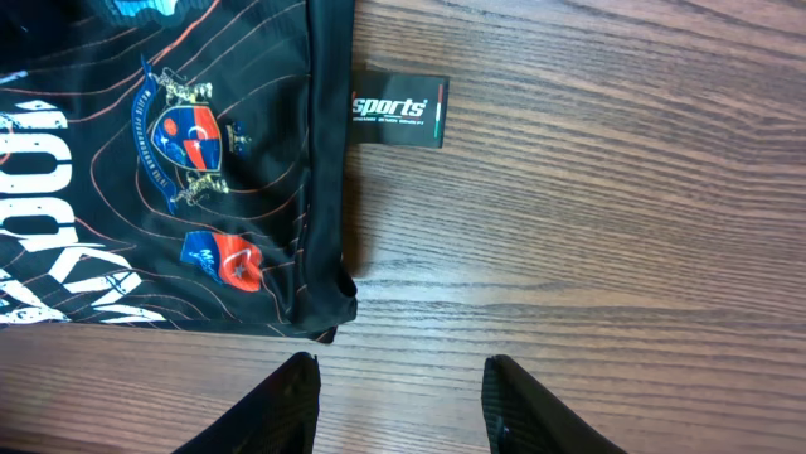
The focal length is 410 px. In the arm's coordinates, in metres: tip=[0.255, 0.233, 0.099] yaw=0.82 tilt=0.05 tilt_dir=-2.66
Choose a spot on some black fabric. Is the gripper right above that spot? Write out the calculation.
Black fabric: pixel (214, 260)
Spot straight below the gripper: (412, 208)
Error right in the image ≈ -0.089 m
Error up in the image ≈ -0.019 m
Image right, in the arm's axes = (cos(yaw), sin(yaw)) = (cos(0.82), sin(0.82)) = (0.682, 0.731)
Image up, in the arm's axes = (-sin(yaw), cos(yaw)) = (-0.731, 0.682)
Move = error right × image right + error up × image up = -0.089 × (0.682, 0.731) + (-0.019) × (-0.731, 0.682) = (-0.047, -0.078) m
Target = tip + move = (0.255, 0.233) + (-0.047, -0.078) = (0.208, 0.155) m
Length of the move = √((-0.047)² + (-0.078)²) = 0.091 m
Lined up (within 0.02 m)? 0.091 ≥ 0.02, so no
